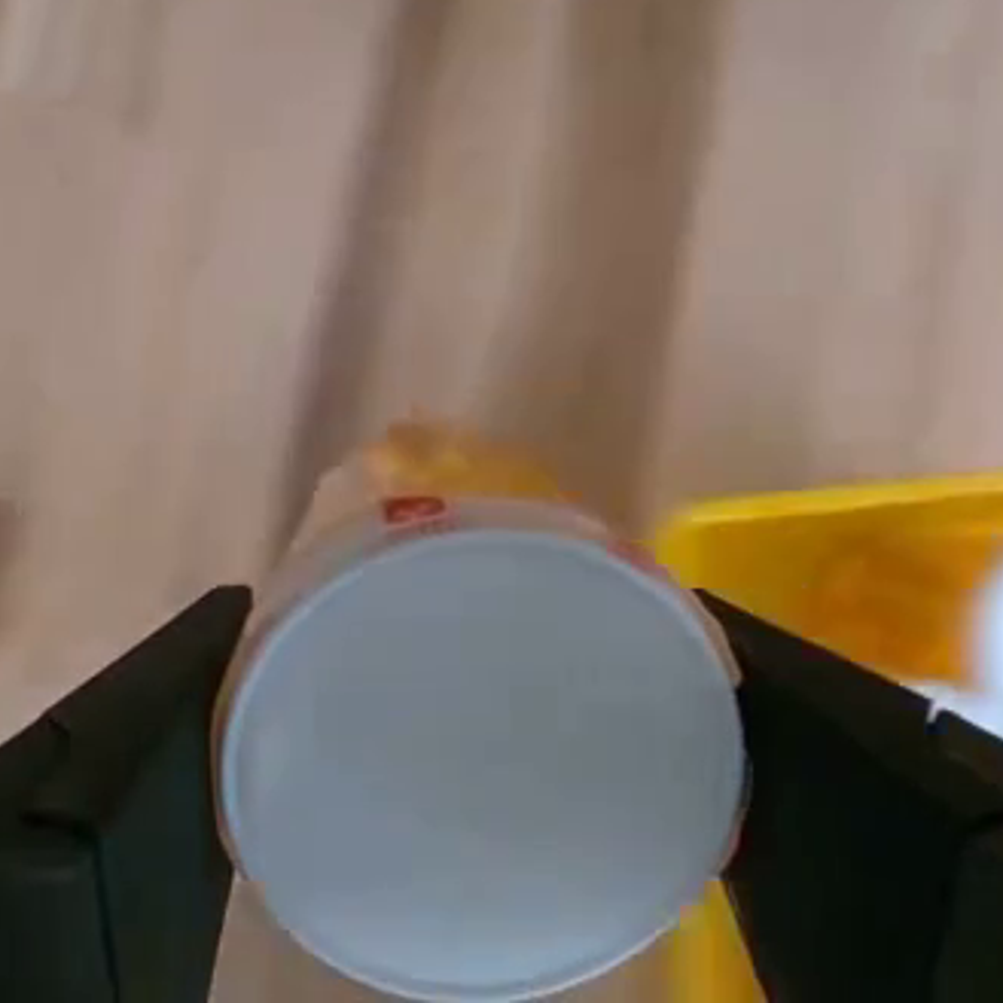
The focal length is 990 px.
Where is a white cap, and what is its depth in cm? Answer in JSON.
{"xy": [480, 739], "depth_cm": 8.2}
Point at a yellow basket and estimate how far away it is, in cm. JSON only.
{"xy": [745, 547], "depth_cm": 19.1}
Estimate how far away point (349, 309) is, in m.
0.238
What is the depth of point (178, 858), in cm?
7.7
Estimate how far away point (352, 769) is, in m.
0.083
